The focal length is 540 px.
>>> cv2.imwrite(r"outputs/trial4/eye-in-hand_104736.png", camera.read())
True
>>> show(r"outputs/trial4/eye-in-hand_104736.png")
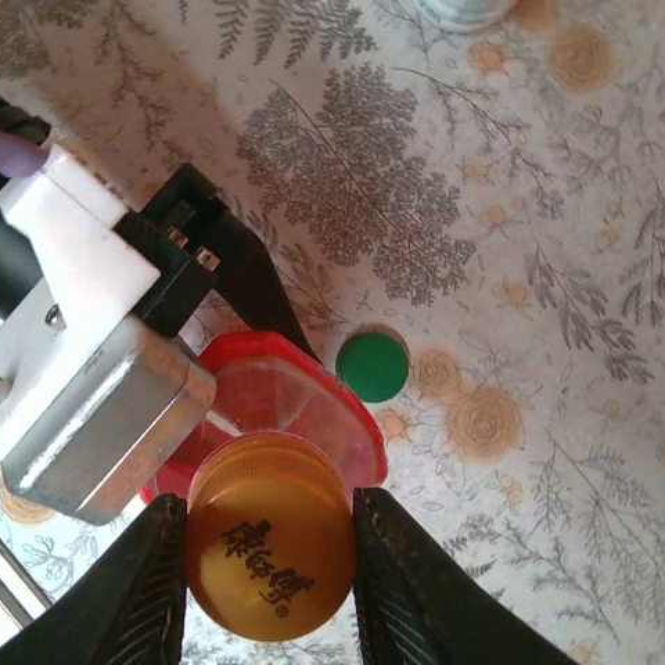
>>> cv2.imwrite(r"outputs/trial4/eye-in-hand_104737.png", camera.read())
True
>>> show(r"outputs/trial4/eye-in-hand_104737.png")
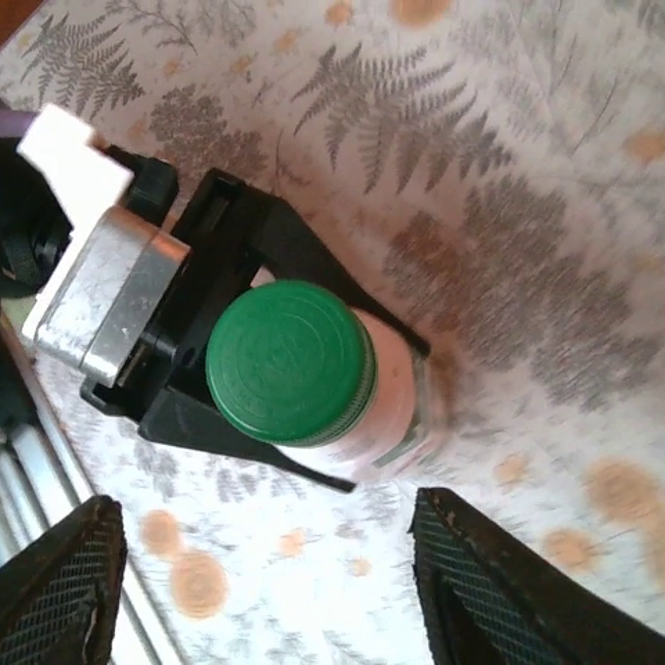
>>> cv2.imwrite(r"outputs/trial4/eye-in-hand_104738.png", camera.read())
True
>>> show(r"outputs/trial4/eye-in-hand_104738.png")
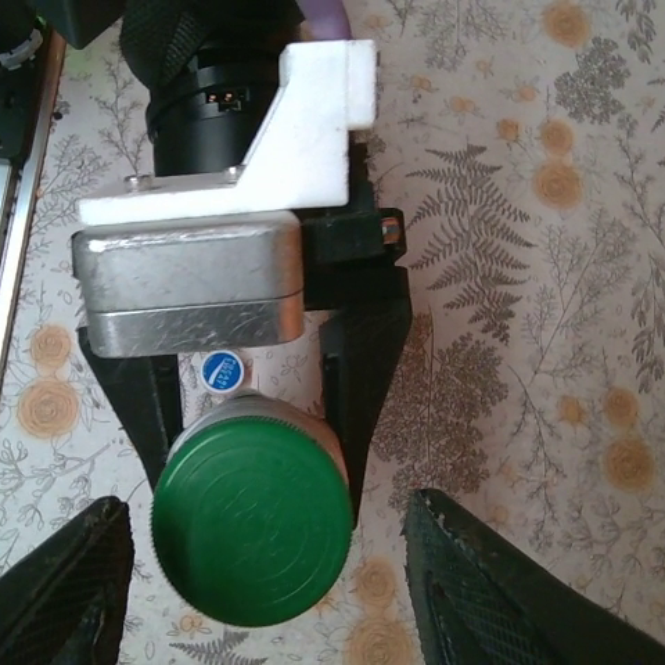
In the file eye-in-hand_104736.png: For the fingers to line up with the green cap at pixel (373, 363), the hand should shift 6 centimeters right.
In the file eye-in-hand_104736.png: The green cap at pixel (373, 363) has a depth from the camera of 31 centimeters.
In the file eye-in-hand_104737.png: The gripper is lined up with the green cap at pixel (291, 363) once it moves 1 centimeter right and 1 centimeter up.
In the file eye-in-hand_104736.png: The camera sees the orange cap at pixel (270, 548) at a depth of 9 centimeters.
